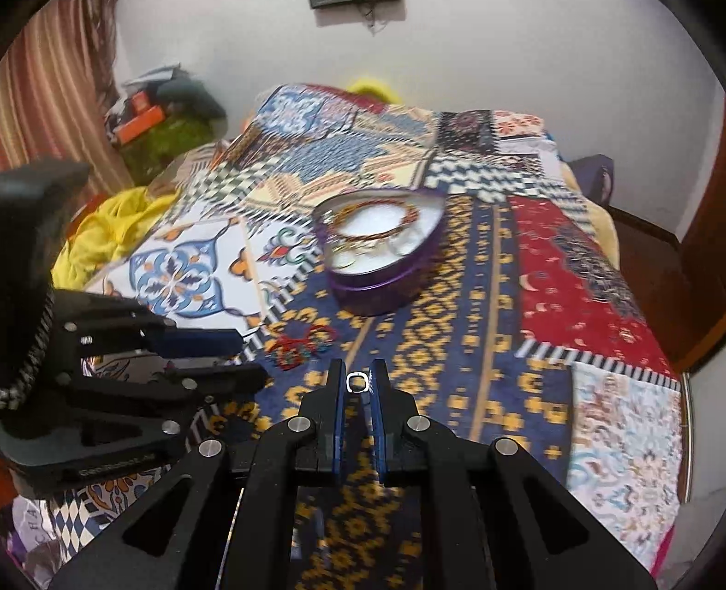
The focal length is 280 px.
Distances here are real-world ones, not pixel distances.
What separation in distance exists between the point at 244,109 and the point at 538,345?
179.3 centimetres

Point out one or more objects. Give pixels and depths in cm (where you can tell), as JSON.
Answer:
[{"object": "orange box", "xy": [145, 118], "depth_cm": 93.7}, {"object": "small silver ring", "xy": [357, 381]}, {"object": "striped curtain", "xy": [52, 86]}]

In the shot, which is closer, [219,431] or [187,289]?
[219,431]

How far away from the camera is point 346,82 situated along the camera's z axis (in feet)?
3.627

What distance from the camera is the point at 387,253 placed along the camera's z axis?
17.6 centimetres

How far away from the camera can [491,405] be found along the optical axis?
0.119 m

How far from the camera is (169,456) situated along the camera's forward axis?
0.246 ft

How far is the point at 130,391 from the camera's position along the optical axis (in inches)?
3.19

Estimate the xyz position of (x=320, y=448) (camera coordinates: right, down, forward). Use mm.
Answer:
(-12, 43, 70)

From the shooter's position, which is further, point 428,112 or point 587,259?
point 428,112

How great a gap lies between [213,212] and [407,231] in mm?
202

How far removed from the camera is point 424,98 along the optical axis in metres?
1.086

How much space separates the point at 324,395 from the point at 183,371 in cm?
7.3

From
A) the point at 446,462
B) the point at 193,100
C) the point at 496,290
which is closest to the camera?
the point at 446,462

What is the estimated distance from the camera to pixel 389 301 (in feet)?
0.551

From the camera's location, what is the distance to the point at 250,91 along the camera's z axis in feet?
3.952

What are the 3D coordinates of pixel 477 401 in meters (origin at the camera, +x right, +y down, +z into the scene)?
(0.055, 0.050, 0.122)

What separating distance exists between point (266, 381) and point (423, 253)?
117 mm
